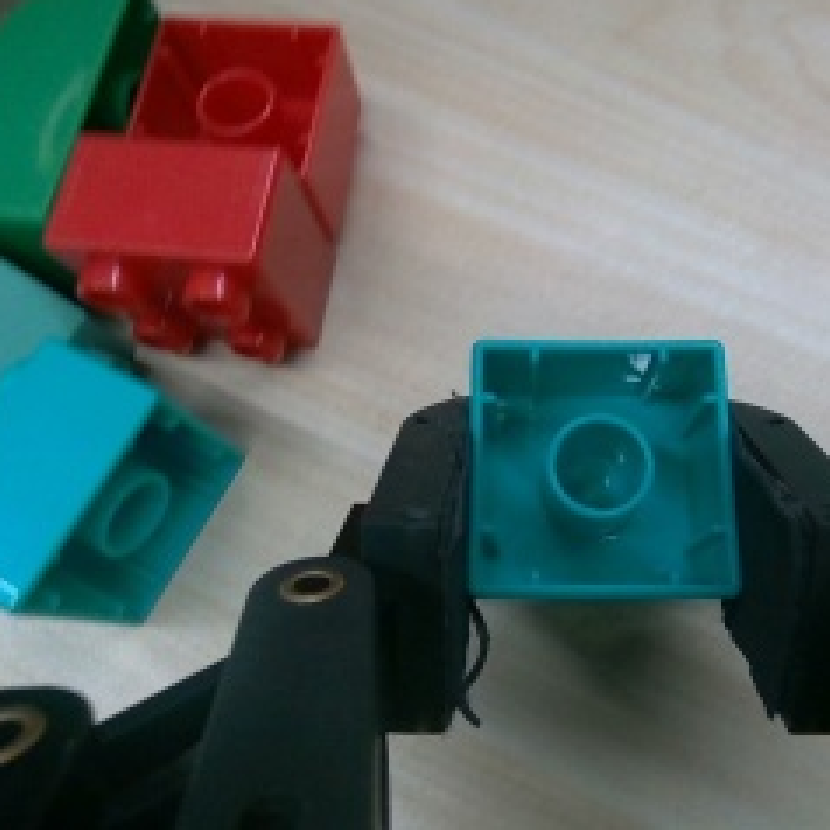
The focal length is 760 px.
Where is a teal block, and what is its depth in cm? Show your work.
Pixel: (61, 513)
Edges: (0, 604), (139, 382)
Apparent size = √((139 − 0)² + (604 − 382)²) = 262 px
True size ≈ 3.1 cm
Distance from the camera = focal length × true size ÷ apparent size = 760 × 3.1 ÷ 262 = 9.0 cm
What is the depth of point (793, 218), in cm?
14.2
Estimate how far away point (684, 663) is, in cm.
11.7
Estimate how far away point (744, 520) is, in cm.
8.4
